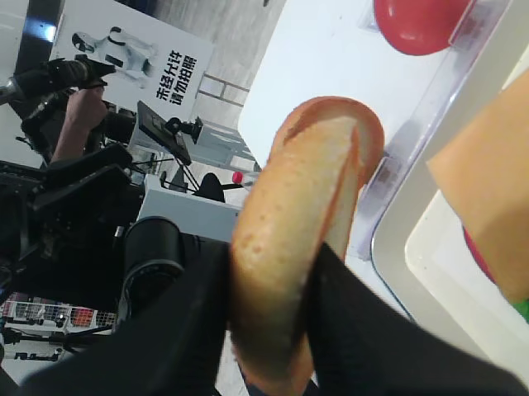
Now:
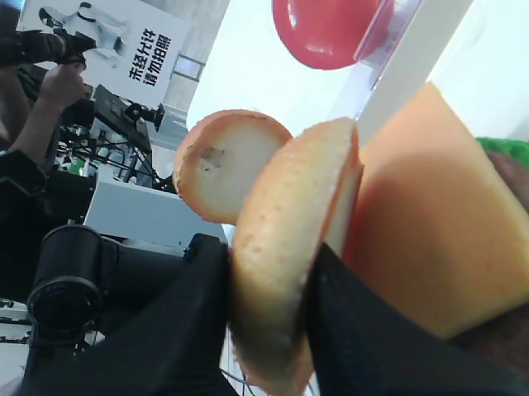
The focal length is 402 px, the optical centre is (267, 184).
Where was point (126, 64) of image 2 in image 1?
[153, 85]
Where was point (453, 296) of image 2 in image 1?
out of view
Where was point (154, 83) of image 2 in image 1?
[180, 102]
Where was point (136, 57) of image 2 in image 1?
[163, 77]
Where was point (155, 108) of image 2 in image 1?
[193, 121]
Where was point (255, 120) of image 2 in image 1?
[348, 106]
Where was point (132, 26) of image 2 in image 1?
[159, 48]
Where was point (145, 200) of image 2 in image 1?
[190, 207]
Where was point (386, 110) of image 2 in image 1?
[480, 88]
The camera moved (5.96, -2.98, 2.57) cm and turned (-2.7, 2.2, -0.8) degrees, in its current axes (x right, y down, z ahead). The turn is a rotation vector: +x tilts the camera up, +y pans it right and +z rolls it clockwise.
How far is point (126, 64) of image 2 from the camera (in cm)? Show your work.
Same point in image 1: (153, 85)
Lens distortion: small
With the camera's turn undone = (153, 85) rotated by (2.7, -2.2, 0.8) degrees = (136, 62)
Parallax in x = 136 − 126 = 10 px
Pixels from centre = 136 − 267 = -131 px
Depth = (focal length × move right − pixels from centre × move ahead) / parallax = (402 × 5.96 − (-131) × 2.57) / 10 = (2395.92 − (-336.67)) / 10 = 2732.59 / 10 = 273.3 cm
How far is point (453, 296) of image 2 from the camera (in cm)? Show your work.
Same point in image 1: out of view, so can't triangulate
Estimated depth ≈ 13.1 cm
